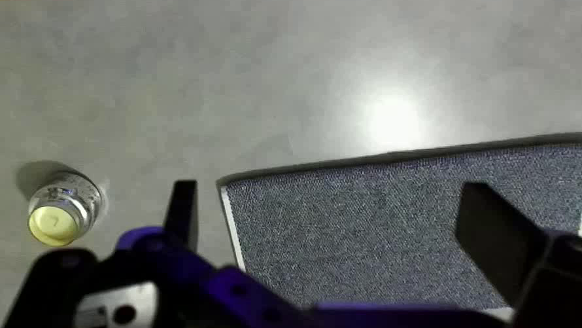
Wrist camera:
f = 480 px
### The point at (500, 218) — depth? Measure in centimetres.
14.3

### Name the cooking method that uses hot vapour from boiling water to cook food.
steaming

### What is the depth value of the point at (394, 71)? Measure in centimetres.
54.3

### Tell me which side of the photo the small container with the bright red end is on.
The left, but its end is yellow, not red.

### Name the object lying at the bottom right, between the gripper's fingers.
a blue-grey cloth or mat

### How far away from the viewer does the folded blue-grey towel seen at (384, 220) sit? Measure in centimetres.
61.4

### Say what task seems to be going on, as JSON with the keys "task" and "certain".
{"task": "gripper positioned over fabric, perhaps to pick it up or fold it", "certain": false}

